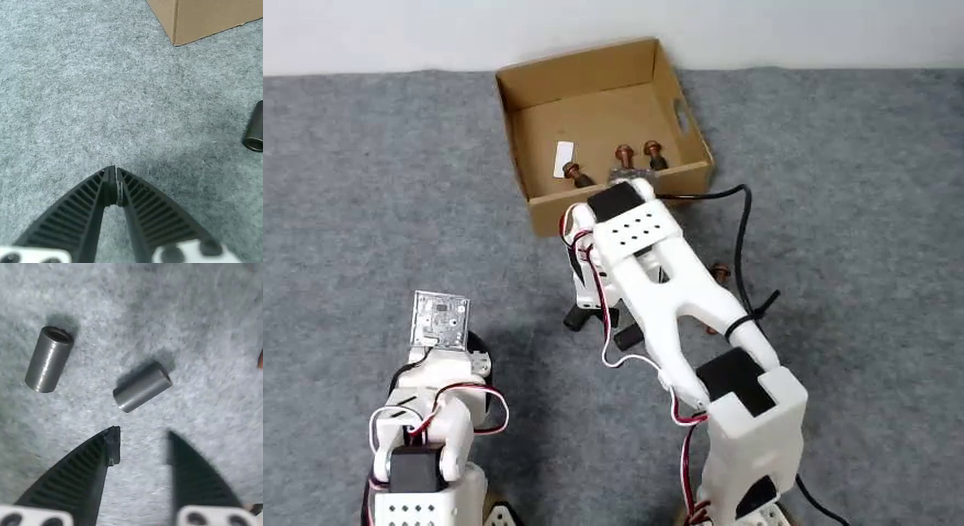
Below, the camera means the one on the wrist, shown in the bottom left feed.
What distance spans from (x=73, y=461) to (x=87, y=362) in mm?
68

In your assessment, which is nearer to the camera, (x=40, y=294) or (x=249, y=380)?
(x=40, y=294)

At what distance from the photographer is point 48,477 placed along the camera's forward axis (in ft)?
0.303

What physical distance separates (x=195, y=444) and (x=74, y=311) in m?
0.133

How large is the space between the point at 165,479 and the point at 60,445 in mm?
95

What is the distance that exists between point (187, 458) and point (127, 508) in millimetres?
158

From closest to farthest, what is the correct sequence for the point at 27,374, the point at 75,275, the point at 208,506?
the point at 208,506
the point at 75,275
the point at 27,374

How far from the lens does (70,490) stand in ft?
0.289

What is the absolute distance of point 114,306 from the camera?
0.445 ft

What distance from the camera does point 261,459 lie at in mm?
208

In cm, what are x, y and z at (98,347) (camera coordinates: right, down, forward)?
(-2.0, -2.8, 14.8)

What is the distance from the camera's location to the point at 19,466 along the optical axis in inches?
7.73

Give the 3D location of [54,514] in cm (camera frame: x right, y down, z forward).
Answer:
(-2.3, 3.5, 7.4)

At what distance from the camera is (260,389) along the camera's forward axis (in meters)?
0.172

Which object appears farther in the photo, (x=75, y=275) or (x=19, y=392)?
(x=19, y=392)

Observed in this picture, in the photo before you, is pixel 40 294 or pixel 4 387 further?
pixel 4 387

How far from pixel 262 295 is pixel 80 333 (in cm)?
10.4

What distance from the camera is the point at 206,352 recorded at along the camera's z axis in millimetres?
154

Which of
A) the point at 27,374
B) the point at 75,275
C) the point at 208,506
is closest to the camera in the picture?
the point at 208,506

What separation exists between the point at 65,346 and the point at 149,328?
1.92 inches

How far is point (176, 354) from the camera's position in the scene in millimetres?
153

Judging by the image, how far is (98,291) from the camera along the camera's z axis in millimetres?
131

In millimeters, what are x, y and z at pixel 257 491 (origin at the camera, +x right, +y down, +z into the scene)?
(116, 89, 230)
